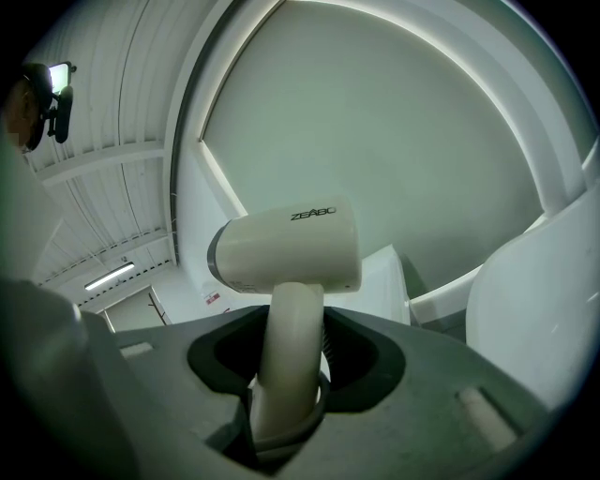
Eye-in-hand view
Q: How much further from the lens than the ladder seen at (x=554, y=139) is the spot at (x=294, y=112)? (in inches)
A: The camera can't see the ladder from here.
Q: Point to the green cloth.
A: I can't see the green cloth here.
Q: Any hair dryer in view? True or false?
A: True.
